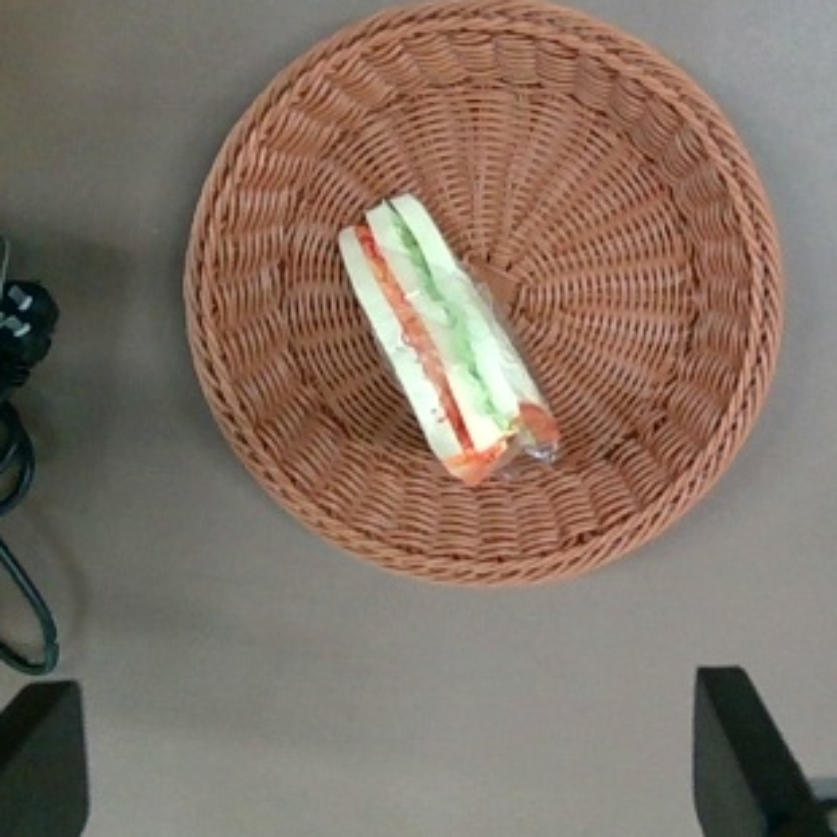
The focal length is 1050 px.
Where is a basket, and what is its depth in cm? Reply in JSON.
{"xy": [698, 230], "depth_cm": 53.8}
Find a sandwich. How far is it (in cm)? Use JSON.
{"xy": [445, 337], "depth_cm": 48.1}
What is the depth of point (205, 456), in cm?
58.8
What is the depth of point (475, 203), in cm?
54.2
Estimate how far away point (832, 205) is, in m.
0.557
